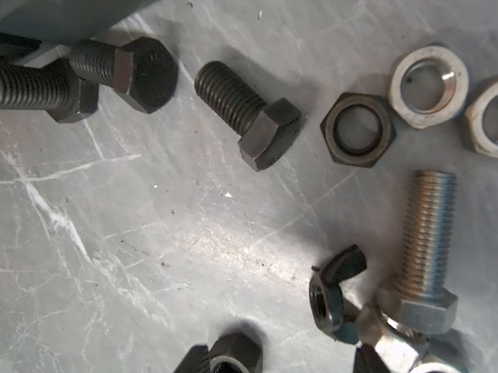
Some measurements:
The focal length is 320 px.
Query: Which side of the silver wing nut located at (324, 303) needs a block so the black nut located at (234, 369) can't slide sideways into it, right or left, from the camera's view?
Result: left
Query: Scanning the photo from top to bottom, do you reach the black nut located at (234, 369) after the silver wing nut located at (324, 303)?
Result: yes
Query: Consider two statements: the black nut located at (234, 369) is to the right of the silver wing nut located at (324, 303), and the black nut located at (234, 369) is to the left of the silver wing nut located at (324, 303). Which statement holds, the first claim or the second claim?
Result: the second claim
